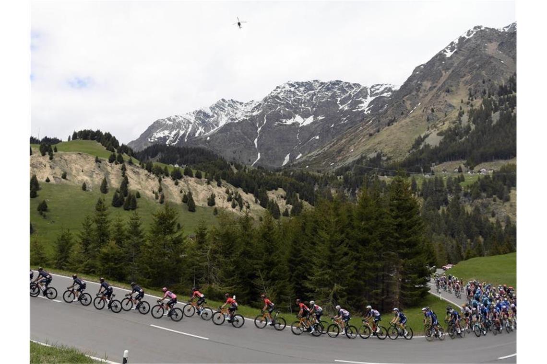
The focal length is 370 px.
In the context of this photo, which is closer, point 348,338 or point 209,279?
point 348,338

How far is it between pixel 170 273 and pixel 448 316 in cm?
3291

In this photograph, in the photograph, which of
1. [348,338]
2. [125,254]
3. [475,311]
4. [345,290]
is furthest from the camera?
[125,254]

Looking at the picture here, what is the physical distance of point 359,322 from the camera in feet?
98.6

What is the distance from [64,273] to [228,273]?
17.1m

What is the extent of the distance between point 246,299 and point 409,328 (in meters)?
21.8

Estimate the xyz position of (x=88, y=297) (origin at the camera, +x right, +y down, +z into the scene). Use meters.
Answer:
(-13.28, 8.32, 26.84)

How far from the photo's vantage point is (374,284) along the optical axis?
46.8 metres

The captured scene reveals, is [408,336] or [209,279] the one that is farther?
[209,279]

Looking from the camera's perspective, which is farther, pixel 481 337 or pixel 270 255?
pixel 270 255

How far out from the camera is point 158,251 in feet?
155

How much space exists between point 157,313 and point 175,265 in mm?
24023

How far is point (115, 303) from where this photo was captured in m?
25.4

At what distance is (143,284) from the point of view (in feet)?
151

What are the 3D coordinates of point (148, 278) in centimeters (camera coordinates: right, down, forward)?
(-1585, 1216, 4725)

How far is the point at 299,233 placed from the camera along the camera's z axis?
5038cm

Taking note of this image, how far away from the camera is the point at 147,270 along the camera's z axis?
4634 cm

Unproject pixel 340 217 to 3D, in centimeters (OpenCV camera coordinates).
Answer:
(795, 421, 4409)

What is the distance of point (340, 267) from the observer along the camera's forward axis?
133 ft

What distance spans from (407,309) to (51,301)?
3444 centimetres

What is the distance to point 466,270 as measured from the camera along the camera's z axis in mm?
72375

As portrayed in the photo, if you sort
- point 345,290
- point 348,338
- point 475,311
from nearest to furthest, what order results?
point 348,338, point 475,311, point 345,290

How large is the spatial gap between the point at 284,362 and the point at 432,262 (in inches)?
1713
